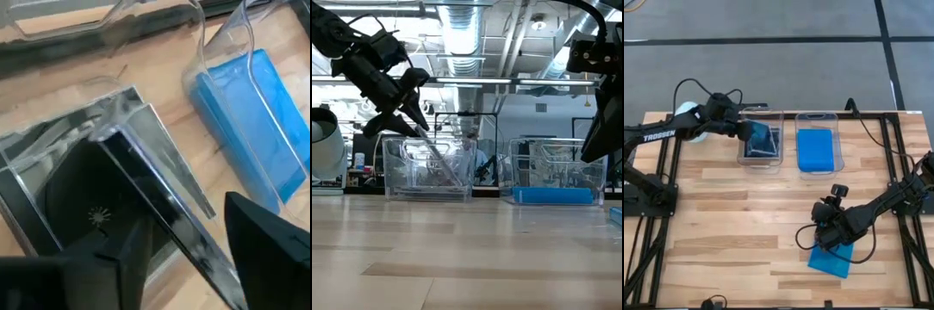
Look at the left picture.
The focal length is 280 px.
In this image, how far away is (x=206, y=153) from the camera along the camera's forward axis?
31.3 centimetres

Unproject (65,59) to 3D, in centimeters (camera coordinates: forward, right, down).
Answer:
(25.7, -8.2, -8.6)

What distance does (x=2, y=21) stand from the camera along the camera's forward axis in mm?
236

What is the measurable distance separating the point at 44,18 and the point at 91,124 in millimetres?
107

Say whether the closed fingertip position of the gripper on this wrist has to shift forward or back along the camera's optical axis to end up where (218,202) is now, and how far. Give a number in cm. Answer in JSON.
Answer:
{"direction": "forward", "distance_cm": 19.1}

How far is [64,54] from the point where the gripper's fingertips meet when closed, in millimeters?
209

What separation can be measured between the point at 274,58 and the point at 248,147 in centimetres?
21.0

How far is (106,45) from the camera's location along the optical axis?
28.3 centimetres

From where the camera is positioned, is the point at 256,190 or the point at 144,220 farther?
the point at 256,190

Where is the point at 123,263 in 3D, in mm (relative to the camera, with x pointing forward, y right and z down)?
(62, -7, 24)

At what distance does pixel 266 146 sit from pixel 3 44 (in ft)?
0.964

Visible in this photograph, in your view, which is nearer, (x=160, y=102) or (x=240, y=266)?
(x=240, y=266)

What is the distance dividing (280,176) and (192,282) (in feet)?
0.547

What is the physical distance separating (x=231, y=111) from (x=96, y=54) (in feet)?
0.536

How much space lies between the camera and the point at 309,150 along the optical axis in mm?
368

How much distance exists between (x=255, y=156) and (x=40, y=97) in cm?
23.4

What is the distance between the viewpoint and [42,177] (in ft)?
0.691

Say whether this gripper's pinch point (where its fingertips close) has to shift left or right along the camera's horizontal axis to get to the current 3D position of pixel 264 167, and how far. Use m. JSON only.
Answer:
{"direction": "right", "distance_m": 0.115}

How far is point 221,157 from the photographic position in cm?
32.2

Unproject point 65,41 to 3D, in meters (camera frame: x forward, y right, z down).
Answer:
(0.259, -0.082, -0.104)

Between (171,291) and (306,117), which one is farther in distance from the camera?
(306,117)

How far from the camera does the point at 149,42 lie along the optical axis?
31.7cm

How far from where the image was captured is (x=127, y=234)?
7.0cm

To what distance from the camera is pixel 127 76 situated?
0.951 ft

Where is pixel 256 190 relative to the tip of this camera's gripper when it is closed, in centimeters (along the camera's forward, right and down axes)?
(21.6, 10.7, 2.2)

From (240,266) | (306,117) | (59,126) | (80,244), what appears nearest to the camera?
(80,244)

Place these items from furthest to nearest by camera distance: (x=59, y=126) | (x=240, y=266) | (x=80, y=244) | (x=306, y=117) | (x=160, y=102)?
1. (x=306, y=117)
2. (x=160, y=102)
3. (x=59, y=126)
4. (x=240, y=266)
5. (x=80, y=244)
